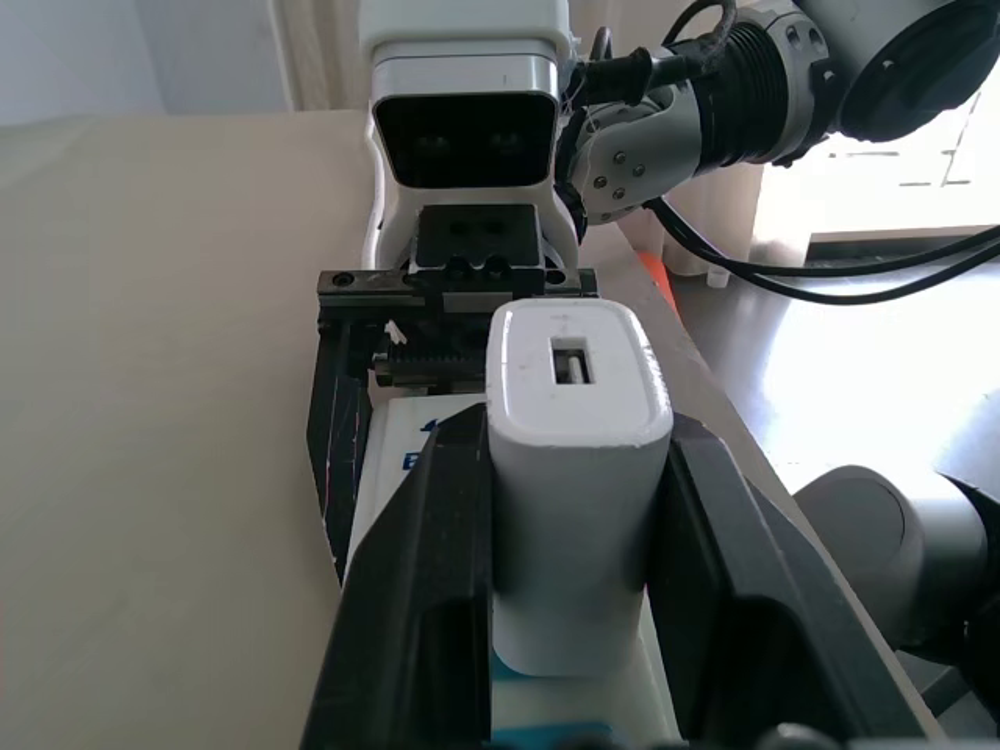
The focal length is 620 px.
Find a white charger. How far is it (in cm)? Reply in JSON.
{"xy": [575, 500], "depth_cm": 7.5}
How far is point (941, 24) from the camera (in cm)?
22.4
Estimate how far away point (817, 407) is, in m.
1.30
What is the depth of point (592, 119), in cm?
25.7
